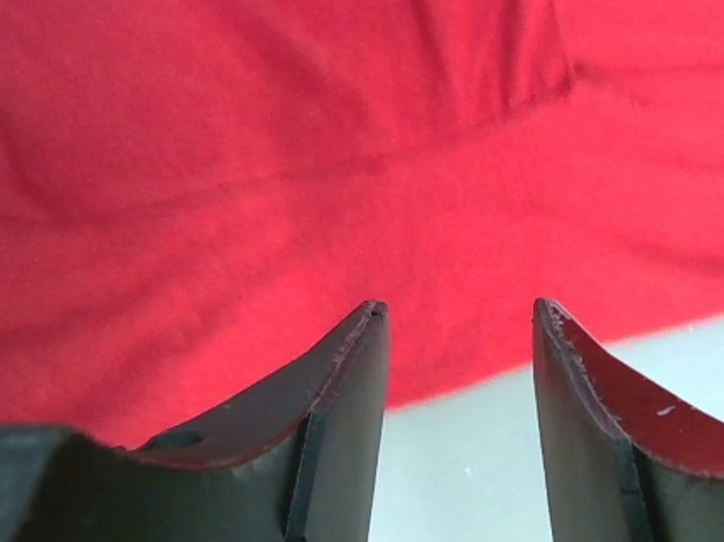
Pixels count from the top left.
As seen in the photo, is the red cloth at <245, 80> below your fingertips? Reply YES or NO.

NO

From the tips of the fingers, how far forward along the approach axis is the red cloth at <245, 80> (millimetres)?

90 millimetres

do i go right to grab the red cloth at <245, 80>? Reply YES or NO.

NO

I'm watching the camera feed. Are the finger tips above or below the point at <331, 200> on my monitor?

below

